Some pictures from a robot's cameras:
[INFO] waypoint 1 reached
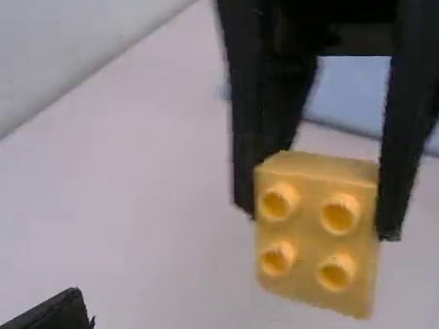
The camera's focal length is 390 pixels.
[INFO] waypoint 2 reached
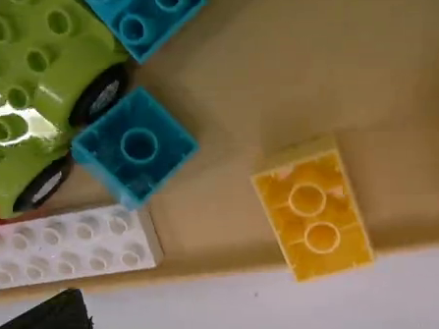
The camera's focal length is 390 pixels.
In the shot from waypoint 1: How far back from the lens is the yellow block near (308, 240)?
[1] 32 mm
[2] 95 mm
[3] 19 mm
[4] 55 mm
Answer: 2
